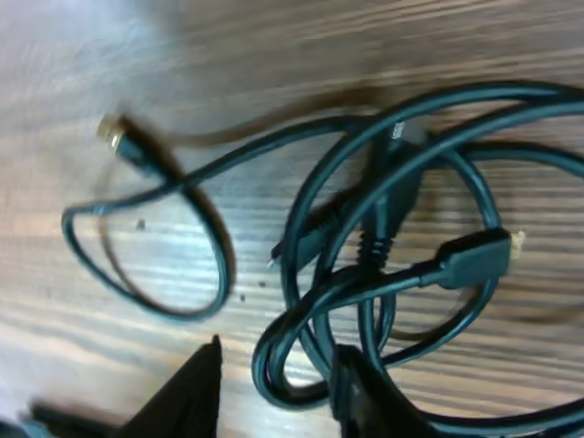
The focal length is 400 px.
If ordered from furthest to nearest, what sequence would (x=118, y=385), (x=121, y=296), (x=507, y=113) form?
1. (x=118, y=385)
2. (x=121, y=296)
3. (x=507, y=113)

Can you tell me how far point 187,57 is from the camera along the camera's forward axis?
0.500 ft

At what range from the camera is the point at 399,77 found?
0.13 metres

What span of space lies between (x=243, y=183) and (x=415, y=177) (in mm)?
76

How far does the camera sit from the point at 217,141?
0.17m

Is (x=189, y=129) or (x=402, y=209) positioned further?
(x=189, y=129)

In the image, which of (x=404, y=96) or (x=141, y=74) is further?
(x=141, y=74)

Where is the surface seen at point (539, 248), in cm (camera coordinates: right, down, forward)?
(9.0, 1.1, 14.4)

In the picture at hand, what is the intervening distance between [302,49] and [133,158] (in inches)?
3.63

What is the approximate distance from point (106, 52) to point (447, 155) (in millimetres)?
143

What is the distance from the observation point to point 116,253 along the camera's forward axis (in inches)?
8.97

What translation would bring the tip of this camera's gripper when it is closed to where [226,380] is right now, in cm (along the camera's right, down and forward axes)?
(-4.0, 7.0, 16.0)

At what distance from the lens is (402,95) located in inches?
5.28

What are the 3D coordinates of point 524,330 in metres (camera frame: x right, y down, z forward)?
(0.095, 0.046, 0.163)

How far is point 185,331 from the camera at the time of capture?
0.24 metres

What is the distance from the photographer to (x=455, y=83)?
127mm

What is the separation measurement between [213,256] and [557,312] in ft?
0.50

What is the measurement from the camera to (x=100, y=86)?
0.568 feet

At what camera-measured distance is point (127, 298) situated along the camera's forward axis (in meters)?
0.24

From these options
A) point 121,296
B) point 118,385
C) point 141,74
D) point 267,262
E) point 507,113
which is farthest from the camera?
point 118,385

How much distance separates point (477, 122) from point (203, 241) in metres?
0.14

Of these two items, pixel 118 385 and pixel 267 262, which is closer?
pixel 267 262

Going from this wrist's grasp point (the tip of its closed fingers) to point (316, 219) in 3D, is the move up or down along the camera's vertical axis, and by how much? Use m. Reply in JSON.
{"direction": "up", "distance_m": 0.034}

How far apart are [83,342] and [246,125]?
23.6 centimetres

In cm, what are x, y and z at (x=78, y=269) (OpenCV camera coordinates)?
(-13.8, 3.3, 24.9)

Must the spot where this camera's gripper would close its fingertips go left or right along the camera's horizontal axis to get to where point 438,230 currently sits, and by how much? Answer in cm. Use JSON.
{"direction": "right", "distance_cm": 5.9}

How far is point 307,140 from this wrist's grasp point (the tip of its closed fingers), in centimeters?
8.8
